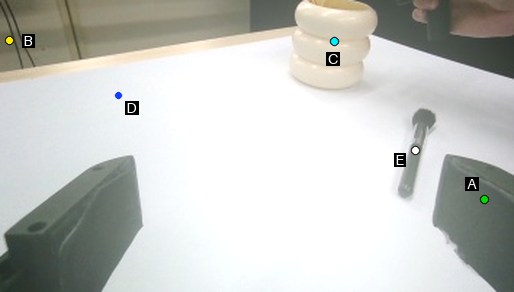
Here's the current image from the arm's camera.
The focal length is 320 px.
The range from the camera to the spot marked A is 8 centimeters.
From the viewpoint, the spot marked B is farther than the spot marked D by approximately 83 centimeters.
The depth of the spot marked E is 30 centimeters.
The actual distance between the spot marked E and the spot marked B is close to 148 centimeters.
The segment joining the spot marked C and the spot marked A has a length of 33 centimeters.
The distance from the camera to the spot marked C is 38 centimeters.
